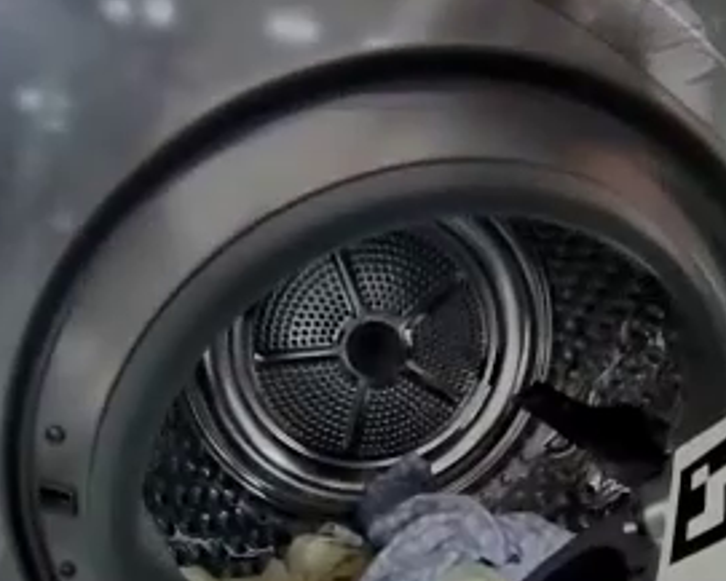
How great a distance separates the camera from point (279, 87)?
129 mm

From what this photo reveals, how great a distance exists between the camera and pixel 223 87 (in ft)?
0.418

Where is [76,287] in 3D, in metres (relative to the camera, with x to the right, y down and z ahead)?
(-0.098, -0.005, 0.131)

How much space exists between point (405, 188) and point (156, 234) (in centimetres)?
8.4

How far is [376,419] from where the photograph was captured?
0.633 m

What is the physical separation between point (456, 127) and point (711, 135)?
118 mm

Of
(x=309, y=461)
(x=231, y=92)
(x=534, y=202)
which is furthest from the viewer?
(x=309, y=461)

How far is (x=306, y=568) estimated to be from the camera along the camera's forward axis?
0.368 meters

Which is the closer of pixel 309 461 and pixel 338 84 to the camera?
pixel 338 84

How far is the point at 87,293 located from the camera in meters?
0.132

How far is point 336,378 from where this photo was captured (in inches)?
24.57

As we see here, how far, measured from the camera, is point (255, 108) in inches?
5.12

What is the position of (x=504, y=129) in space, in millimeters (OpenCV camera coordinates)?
(48, -59, 140)

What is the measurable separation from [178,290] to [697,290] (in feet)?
0.765

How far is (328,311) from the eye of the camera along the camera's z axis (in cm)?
61.8

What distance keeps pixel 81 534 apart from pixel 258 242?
146mm

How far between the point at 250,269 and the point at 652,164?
164 mm

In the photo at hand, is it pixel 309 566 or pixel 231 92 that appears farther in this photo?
pixel 309 566

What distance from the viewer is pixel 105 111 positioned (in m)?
0.125

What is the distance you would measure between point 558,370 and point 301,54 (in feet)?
2.027

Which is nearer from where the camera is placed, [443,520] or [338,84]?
[338,84]

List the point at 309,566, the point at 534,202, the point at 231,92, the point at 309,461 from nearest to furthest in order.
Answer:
the point at 231,92 < the point at 534,202 < the point at 309,566 < the point at 309,461

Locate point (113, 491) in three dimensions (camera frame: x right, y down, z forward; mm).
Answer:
(-107, 76, 144)
